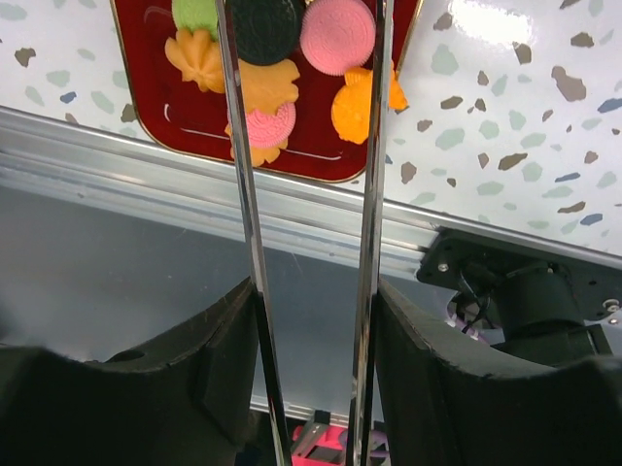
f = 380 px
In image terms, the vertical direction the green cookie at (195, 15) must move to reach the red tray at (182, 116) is down.
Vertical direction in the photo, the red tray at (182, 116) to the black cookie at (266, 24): up.
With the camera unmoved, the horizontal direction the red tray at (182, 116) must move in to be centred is right.
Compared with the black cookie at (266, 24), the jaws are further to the right in the image.
